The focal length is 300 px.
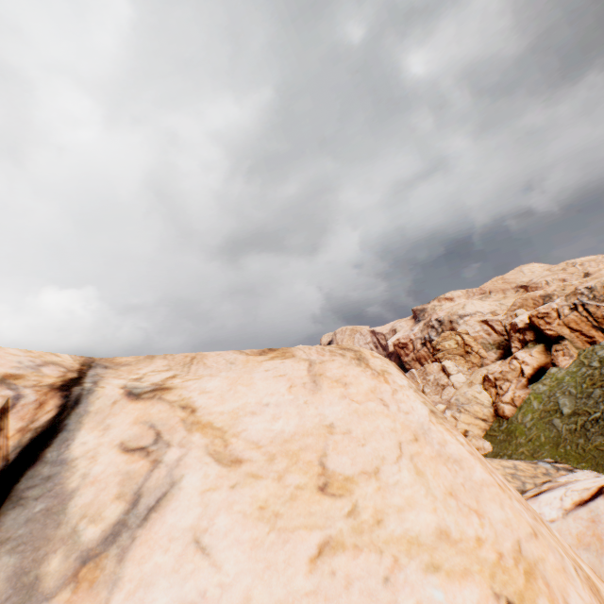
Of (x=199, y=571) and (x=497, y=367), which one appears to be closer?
(x=199, y=571)

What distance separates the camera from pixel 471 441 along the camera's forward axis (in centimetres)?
3338

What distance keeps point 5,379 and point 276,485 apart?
3.95m

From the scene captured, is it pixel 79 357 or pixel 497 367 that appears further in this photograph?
pixel 497 367

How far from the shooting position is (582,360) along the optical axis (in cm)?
3112

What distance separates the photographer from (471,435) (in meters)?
33.7

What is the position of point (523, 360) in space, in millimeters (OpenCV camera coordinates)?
(26244, 6995, 35812)

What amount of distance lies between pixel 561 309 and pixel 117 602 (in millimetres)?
44704

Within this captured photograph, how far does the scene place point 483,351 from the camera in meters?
45.1

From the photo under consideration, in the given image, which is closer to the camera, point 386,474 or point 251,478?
point 251,478

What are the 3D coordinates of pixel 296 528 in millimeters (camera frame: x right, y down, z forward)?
(-66, 2879, 3830)

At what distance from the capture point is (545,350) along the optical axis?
35.5 meters

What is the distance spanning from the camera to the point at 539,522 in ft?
16.2

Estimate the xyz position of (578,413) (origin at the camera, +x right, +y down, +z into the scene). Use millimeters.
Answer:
(24665, 9993, 26984)

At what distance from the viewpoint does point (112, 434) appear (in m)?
4.46

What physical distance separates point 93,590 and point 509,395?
40.4 meters

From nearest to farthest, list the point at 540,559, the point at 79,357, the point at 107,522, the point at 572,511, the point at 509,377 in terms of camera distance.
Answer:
the point at 107,522 < the point at 540,559 < the point at 79,357 < the point at 572,511 < the point at 509,377

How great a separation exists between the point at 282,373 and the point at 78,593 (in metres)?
4.18

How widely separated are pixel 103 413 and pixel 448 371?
46648mm

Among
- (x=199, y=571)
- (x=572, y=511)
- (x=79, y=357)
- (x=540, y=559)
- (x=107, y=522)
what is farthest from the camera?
(x=572, y=511)

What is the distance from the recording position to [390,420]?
5.88 meters

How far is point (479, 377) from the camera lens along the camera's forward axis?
132 feet

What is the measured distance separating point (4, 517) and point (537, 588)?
6441 millimetres
